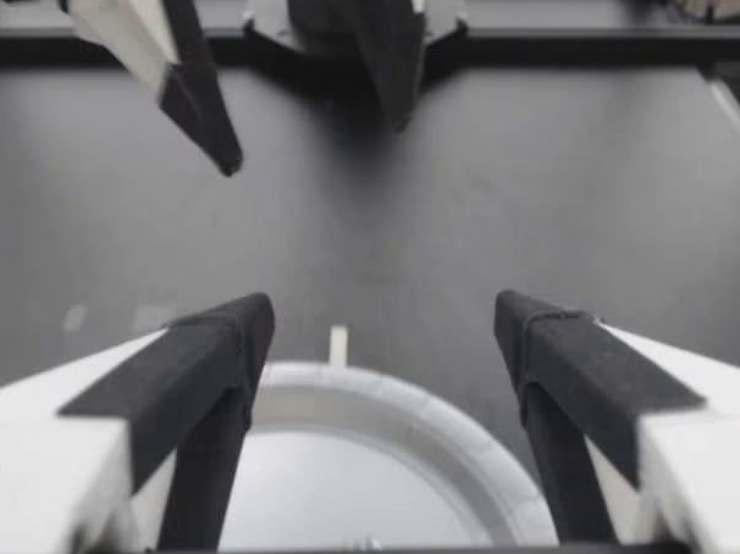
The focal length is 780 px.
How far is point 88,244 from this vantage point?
467 millimetres

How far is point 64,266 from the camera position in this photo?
45.2 centimetres

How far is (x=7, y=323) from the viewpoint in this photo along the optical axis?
0.419 meters

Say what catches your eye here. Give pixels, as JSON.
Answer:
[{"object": "dark table", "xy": [495, 204]}, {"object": "plate", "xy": [385, 393]}]

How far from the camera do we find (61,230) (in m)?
0.476

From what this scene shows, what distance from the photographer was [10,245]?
46.4cm

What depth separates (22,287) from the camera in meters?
0.439
